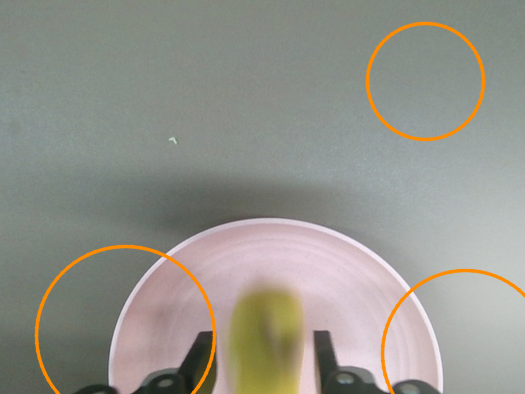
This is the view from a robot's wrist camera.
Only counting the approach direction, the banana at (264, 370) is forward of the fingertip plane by 3.8 cm.
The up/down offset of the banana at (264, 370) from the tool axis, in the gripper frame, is 2.7 cm down.
